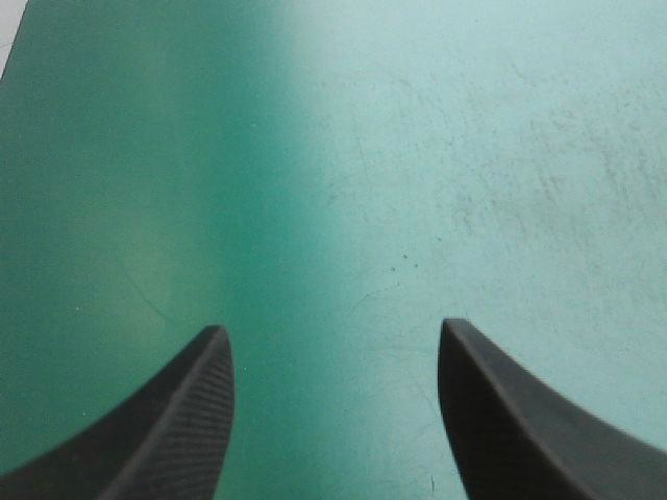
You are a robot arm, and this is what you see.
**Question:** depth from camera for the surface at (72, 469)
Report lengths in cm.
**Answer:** 7

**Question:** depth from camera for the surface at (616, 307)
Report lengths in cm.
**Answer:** 34

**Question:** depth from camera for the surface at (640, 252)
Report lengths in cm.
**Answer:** 36

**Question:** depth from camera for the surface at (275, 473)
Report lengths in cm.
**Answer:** 31

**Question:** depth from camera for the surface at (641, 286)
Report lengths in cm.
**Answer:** 35

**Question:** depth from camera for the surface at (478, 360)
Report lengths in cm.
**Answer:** 9

